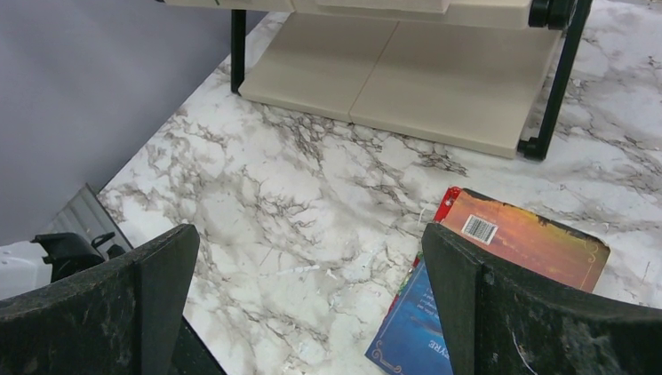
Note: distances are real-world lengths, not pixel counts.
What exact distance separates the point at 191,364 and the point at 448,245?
483 millimetres

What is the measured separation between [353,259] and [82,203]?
56.1cm

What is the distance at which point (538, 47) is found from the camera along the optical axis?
0.50 meters

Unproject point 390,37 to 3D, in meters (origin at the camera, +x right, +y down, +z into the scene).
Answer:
(0.094, -0.236, 0.604)

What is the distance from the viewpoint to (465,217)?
1.361ft

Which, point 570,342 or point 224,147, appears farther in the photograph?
point 224,147

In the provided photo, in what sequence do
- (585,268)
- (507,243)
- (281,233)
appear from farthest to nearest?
(281,233) → (507,243) → (585,268)

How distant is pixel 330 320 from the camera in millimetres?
460

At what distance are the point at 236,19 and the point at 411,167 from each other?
0.39 m

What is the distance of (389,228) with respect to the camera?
19.18 inches

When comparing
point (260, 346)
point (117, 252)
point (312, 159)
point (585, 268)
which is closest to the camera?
point (585, 268)

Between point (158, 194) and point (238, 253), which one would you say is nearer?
point (238, 253)

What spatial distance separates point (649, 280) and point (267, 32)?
71.4cm

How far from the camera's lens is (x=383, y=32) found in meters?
0.61

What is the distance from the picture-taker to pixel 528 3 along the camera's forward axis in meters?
0.28

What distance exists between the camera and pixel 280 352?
0.46 meters

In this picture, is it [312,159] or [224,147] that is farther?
[224,147]

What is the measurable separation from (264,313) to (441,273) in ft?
1.34

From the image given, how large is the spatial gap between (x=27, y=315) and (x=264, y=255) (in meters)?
0.48

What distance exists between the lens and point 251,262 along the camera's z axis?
0.54m

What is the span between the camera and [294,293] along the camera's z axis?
19.38 inches

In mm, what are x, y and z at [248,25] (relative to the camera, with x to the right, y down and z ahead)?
(-177, -347, 816)

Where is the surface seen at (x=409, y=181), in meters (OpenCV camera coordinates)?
(0.102, -0.008, 0.507)
